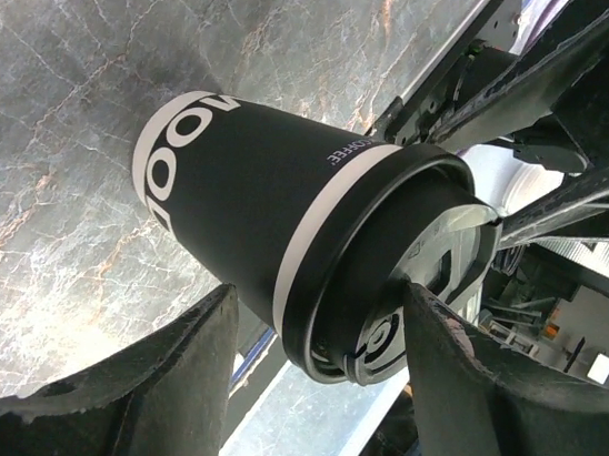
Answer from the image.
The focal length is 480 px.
Going straight from the surface at [300, 304] to the surface at [453, 289] covers 2.6 inches.
Weighing the surface at [190, 206] against the surface at [238, 405] for camera distance, the nearer is the surface at [190, 206].
Given the surface at [453, 24] and the surface at [453, 289], the farther one from the lens is the surface at [453, 24].
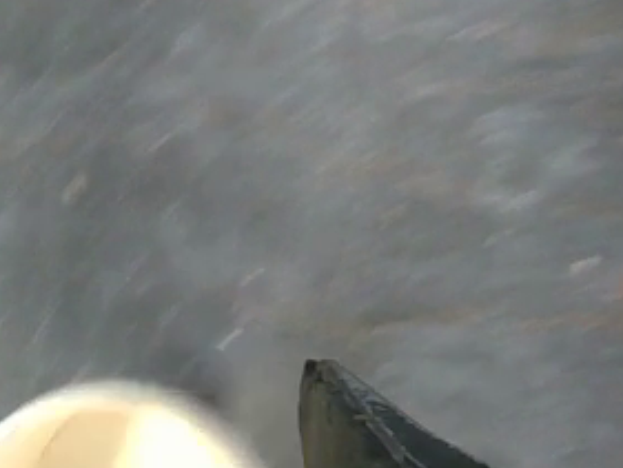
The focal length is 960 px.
Going straight from the surface at [202, 407] to the surface at [178, 18] covers 5.7 inches.
